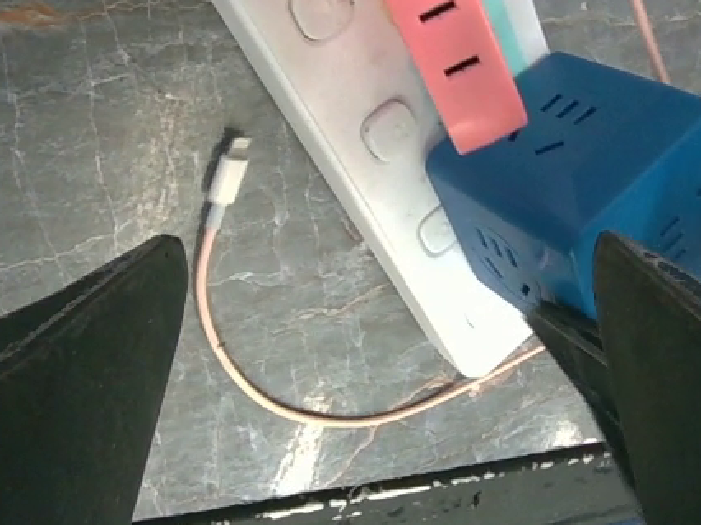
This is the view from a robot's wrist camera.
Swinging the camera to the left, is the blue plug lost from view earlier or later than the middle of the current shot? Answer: earlier
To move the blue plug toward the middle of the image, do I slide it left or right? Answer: left
